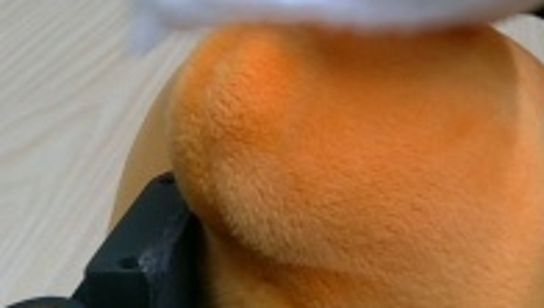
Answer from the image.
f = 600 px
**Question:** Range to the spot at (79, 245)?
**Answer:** 0.227 m

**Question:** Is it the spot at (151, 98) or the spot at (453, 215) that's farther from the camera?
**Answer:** the spot at (151, 98)

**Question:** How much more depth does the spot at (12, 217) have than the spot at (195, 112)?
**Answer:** 0.157 m

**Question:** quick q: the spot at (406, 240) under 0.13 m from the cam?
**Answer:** yes

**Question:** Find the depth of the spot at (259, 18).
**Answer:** 0.086 m

